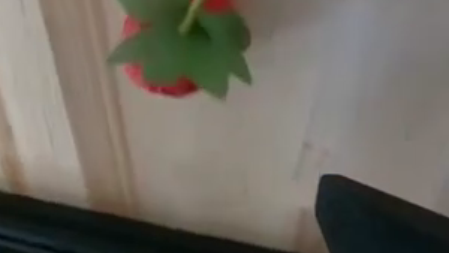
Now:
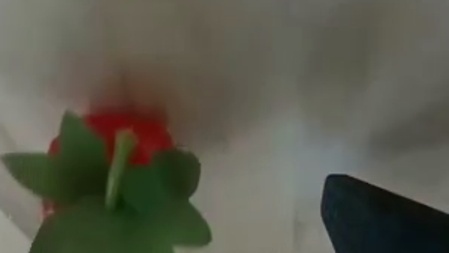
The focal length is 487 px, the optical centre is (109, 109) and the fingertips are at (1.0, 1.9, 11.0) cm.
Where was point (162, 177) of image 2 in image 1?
[225, 27]
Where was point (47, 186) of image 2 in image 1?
[138, 8]
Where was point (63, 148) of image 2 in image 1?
out of view
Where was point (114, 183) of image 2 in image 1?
[196, 4]
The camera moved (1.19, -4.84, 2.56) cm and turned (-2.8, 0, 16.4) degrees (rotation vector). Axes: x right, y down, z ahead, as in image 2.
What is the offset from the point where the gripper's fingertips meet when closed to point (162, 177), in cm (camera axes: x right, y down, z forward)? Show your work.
Match in image 1: (225, 27)
Lens distortion: small
With the camera's turn undone = (225, 27) rotated by (2.8, 0, -16.4) degrees = (195, -27)
Parallax in y = -27 - 177 = -204 px
Pixels from centre = -27 - 109 = -136 px
Depth = (focal length × move down - pixels from centre × move ahead) / parallax = (487 × (-4.84) - (-136) × 2.56) / (-204) = (-2357.08 - (-348.16)) / (-204) = -2008.92 / (-204) = 9.8 cm
Right of the camera = (x - centre x) × depth / focal length = (162 - 109) × 9.8 / 487 = 1.1 cm
Down from the camera = (y - centre y) × depth / focal length = (177 - 109) × 9.8 / 487 = 1.4 cm
Offset = (right, down, depth) - fingertips = (1.1, 1.4, 9.8) - (1.0, 1.9, 11.0) = (0.1, -0.5, -1.2) cm
Would the fingertips close on that exact spot? yes
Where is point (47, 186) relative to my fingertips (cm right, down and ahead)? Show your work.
Match in image 1: (138, 8)
Lens distortion: small
With the camera's turn undone = (138, 8) rotated by (2.8, 0, -16.4) degrees = (105, -21)
Parallax in y = -21 - 186 = -207 px
Pixels from centre = -21 - 109 = -130 px
Depth = (focal length × move down - pixels from centre × move ahead) / parallax = (487 × (-4.84) - (-130) × 2.56) / (-207) = (-2357.08 - (-332.8)) / (-207) = -2024.28 / (-207) = 9.8 cm
Right of the camera = (x - centre x) × depth / focal length = (47 - 109) × 9.8 / 487 = -1.2 cm
Down from the camera = (y - centre y) × depth / focal length = (186 - 109) × 9.8 / 487 = 1.5 cm
Offset = (right, down, depth) - fingertips = (-1.2, 1.5, 9.8) - (1.0, 1.9, 11.0) = (-2.2, -0.4, -1.2) cm
Would the fingertips close on that exact spot? maybe
